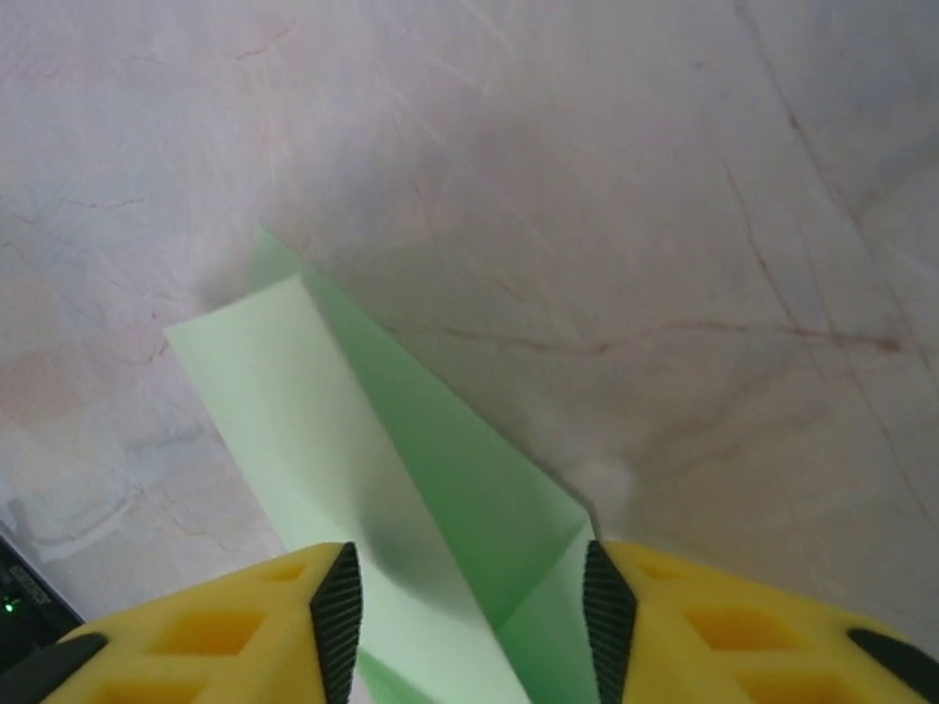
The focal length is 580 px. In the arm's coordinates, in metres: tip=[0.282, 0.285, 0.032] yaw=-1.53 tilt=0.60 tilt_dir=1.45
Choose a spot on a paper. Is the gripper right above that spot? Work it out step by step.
Paper: at (440, 484)
Going straight down, the gripper lands at: (524, 514)
Gap right in the picture ≈ -0.017 m
Gap up in the picture ≈ 0.003 m
Picture right, in the arm's axes = (cos(yaw), sin(yaw)) = (cos(-1.53), sin(-1.53)) = (0.041, -0.999)
Picture up, in the arm's axes = (-sin(yaw), cos(yaw)) = (0.999, 0.041)
Move = gap right · picture right + gap up · picture up = -0.017 · (0.041, -0.999) + 0.003 · (0.999, 0.041) = (0.002, 0.017) m
Goal = tip + move = (0.282, 0.285) + (0.002, 0.017) = (0.284, 0.302) m
Distance to move = √(0.002² + 0.017²) = 0.017 m
Lined up (within 0.02 m)? 0.017 < 0.02, so yes
